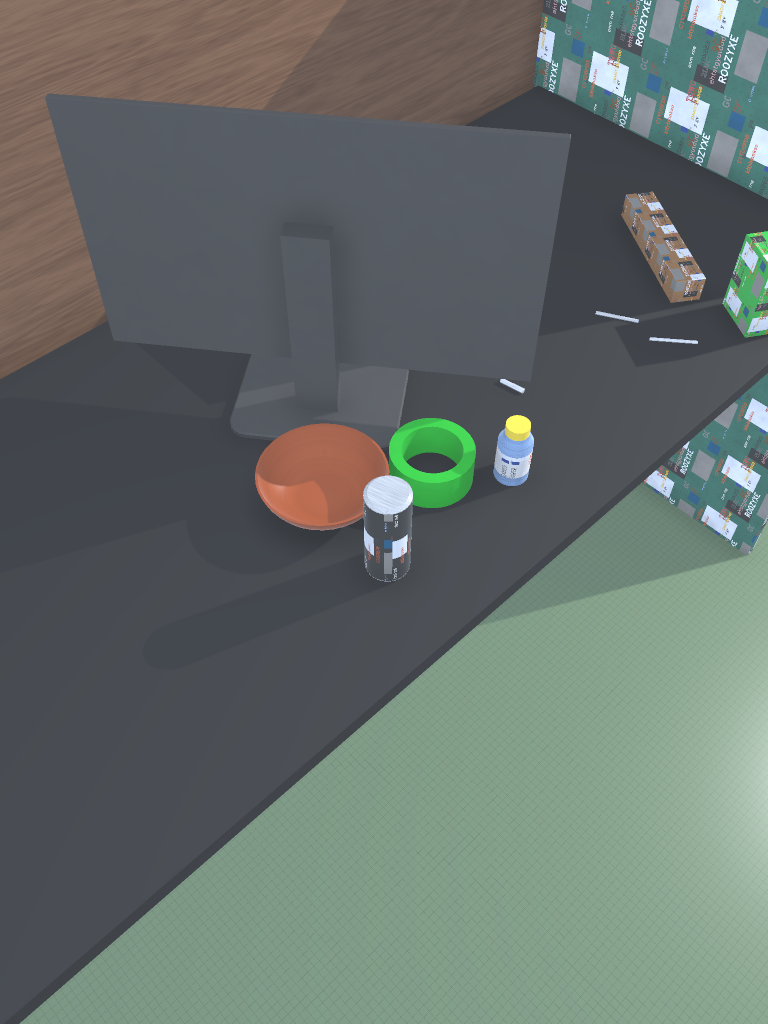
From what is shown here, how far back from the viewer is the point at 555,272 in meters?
1.484

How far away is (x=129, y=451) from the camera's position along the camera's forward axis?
4.133 feet

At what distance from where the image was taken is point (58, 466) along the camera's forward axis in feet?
4.081

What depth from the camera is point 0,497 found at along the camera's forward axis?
1213 millimetres

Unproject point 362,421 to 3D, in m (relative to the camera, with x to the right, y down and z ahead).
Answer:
(-0.028, -0.118, 1.279)

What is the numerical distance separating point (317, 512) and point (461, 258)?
34.3 centimetres

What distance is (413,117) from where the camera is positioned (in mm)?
1649

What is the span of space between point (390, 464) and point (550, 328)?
37.1 centimetres

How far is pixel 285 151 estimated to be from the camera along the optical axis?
102.9cm

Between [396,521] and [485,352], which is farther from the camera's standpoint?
[485,352]

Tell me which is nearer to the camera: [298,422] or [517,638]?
[298,422]

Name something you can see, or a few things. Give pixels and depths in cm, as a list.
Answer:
- bowl (319, 475): 123.0 cm

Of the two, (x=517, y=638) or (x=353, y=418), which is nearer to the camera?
(x=353, y=418)

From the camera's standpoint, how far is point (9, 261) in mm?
1261

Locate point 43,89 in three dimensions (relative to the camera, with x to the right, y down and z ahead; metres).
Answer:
(-0.400, -0.497, 1.158)

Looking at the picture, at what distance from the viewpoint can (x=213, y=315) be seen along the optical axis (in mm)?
1223

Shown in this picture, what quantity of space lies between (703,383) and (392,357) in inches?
17.17

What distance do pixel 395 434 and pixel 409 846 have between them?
848 millimetres
